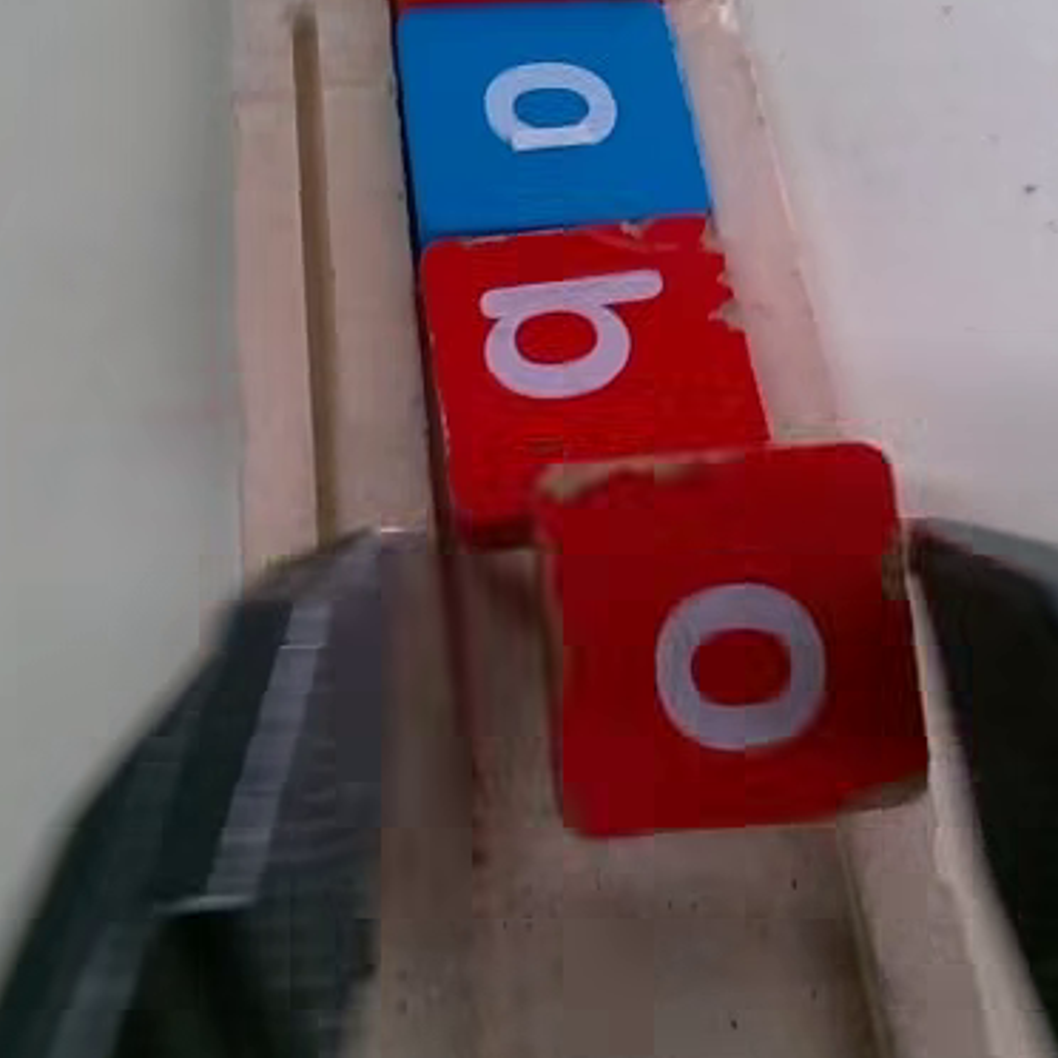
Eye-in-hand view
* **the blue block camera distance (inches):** 4.8
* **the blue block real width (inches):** 1.2
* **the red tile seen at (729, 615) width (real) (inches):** 1.2
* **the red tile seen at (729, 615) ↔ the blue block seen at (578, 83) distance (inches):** 2.4
